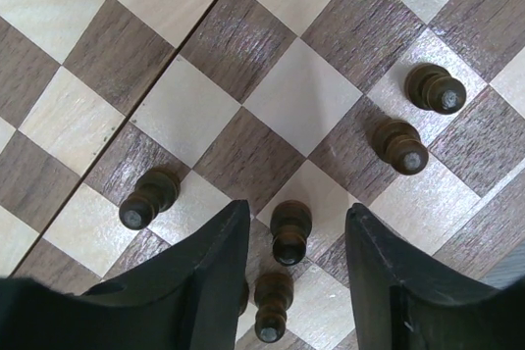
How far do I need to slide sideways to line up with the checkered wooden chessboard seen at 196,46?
Left by 3.3 centimetres.
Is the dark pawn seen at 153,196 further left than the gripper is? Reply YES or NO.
YES.
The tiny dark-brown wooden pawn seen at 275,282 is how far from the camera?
Roughly 16.2 centimetres.
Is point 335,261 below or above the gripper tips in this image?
Below.
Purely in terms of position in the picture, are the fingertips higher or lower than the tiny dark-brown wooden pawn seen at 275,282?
Higher.
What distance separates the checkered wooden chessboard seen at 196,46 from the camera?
Roughly 14.4 centimetres.
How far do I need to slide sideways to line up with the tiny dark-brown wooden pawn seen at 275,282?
Left by 0.8 centimetres.
